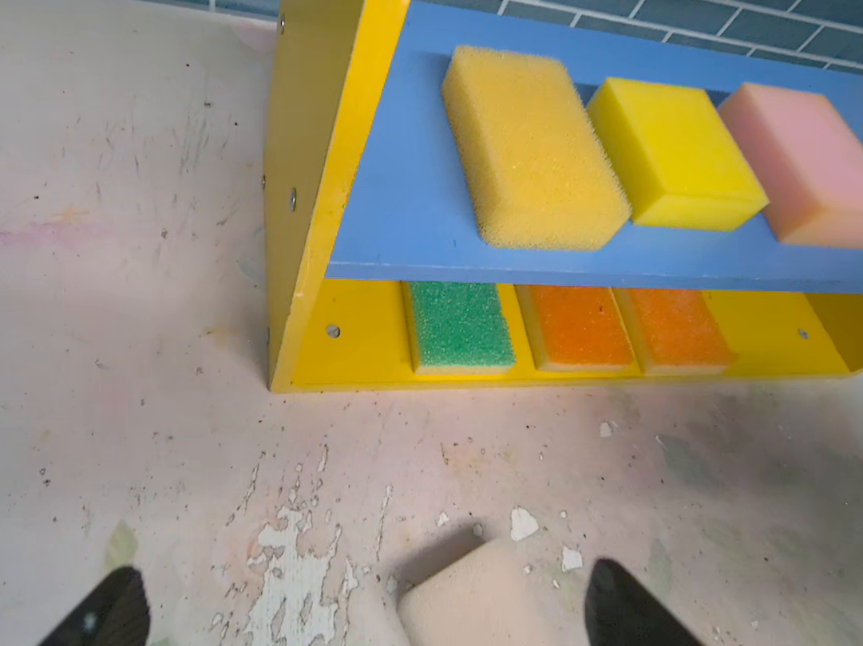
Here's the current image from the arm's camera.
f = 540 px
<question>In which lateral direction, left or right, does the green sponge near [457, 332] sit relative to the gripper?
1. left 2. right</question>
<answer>2</answer>
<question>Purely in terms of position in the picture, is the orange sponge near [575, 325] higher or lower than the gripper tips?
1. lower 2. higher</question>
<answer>2</answer>
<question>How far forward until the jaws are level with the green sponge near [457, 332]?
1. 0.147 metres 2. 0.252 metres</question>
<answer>2</answer>
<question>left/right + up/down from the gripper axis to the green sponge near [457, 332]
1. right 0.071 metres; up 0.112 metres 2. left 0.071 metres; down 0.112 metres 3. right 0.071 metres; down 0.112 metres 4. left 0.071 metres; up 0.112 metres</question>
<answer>3</answer>
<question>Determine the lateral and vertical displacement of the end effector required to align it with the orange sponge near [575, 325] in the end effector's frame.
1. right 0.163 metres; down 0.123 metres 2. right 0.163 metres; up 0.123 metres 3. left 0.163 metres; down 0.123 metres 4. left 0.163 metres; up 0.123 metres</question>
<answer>1</answer>
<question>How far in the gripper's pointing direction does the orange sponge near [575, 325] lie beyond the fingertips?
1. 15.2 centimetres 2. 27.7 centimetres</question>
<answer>2</answer>
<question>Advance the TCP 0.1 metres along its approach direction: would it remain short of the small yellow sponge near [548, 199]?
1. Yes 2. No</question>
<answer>1</answer>
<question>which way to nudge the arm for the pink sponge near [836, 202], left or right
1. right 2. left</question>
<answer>1</answer>
